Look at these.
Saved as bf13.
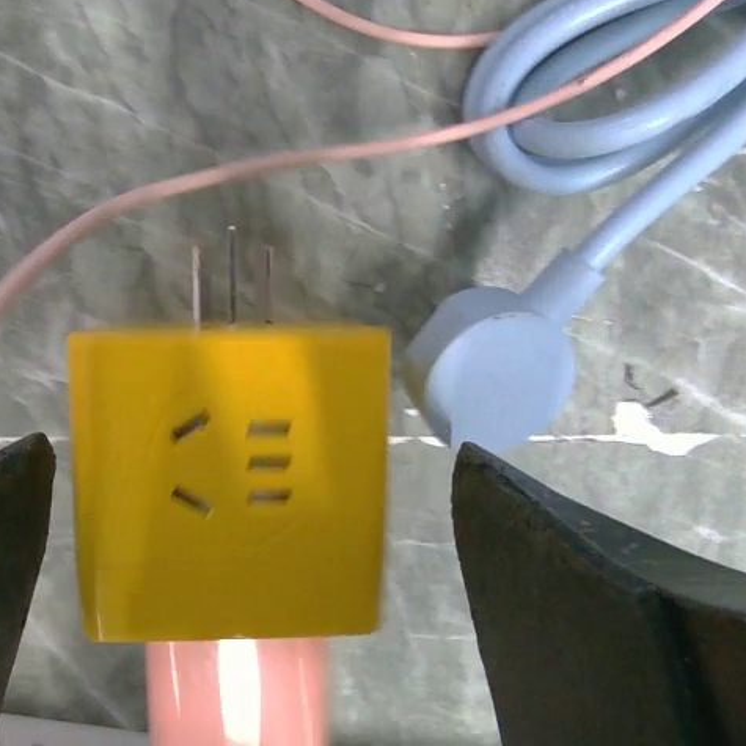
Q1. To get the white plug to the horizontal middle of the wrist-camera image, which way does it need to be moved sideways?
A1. left

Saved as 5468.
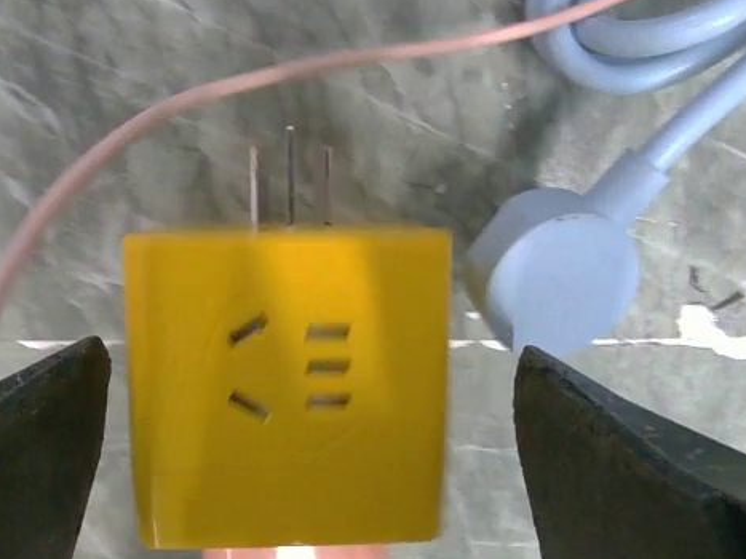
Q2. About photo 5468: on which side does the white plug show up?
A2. right

